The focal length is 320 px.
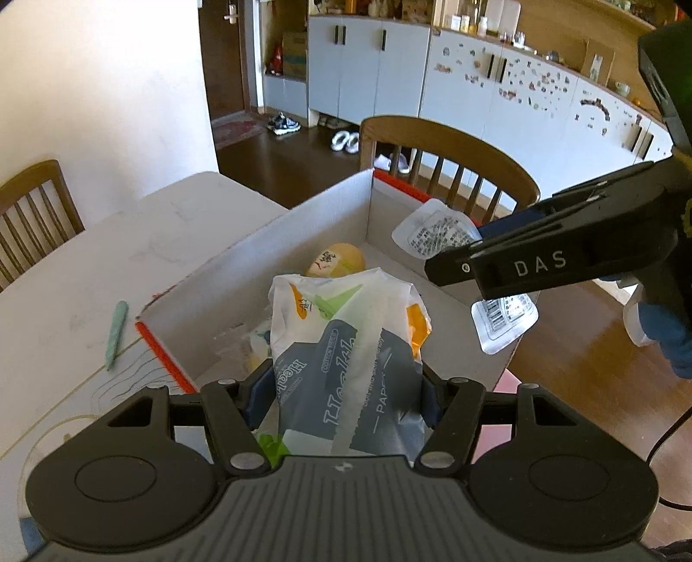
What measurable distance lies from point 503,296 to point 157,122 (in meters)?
1.206

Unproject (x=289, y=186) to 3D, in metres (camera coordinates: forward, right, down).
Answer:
(1.819, -0.308, -0.594)

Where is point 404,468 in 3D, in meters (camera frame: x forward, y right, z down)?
(0.057, 0.012, 0.036)

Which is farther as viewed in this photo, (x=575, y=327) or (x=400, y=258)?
(x=575, y=327)

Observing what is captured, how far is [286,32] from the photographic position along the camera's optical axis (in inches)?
74.57

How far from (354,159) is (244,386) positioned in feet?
7.114

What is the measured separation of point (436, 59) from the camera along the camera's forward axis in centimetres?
136.4

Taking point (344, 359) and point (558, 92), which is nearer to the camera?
point (344, 359)

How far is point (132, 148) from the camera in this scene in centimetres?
87.8

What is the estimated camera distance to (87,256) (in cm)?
37.6

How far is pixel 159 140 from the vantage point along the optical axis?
945 mm

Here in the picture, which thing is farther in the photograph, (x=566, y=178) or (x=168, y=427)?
(x=566, y=178)

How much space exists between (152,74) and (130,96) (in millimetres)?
105

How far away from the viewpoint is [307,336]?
12.1 centimetres

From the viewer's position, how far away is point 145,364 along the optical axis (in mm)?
283

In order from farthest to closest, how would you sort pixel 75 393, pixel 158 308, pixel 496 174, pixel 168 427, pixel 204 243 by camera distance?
pixel 496 174, pixel 204 243, pixel 75 393, pixel 158 308, pixel 168 427

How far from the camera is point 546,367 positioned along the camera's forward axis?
111.9 centimetres

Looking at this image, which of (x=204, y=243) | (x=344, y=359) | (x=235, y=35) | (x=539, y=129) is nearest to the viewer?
(x=344, y=359)

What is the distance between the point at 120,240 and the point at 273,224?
308 millimetres

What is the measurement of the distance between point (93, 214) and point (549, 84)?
6.477 ft

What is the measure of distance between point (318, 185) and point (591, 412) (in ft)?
6.005

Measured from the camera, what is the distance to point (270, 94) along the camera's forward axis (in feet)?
7.952

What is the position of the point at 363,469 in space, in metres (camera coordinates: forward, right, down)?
(0.057, 0.004, 0.036)
